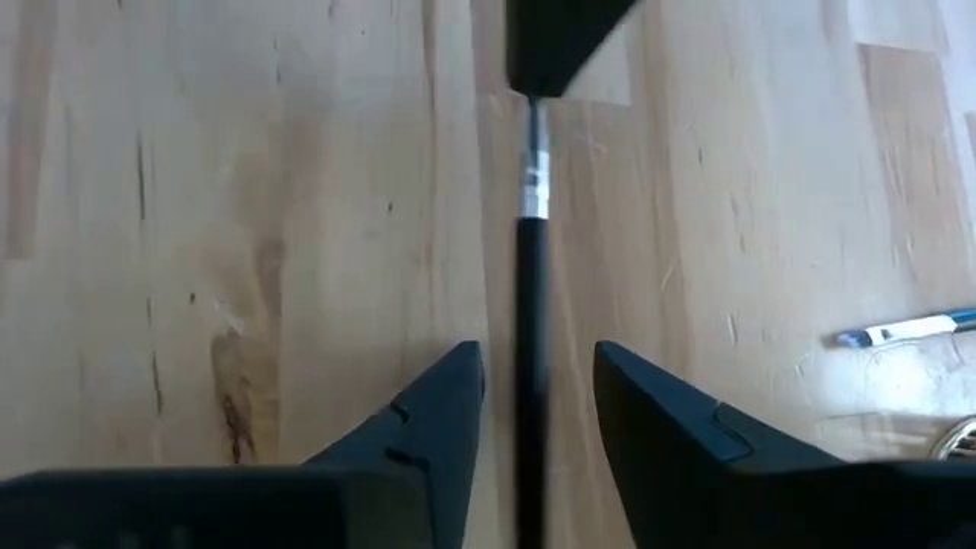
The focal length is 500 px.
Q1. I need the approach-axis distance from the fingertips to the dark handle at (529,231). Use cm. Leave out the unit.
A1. 1.6

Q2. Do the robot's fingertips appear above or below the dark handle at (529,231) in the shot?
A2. below

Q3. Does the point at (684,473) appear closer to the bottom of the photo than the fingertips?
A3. yep

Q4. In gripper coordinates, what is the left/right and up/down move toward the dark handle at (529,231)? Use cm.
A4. 0.3 left and 2.5 up

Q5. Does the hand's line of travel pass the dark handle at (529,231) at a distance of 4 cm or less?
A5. yep

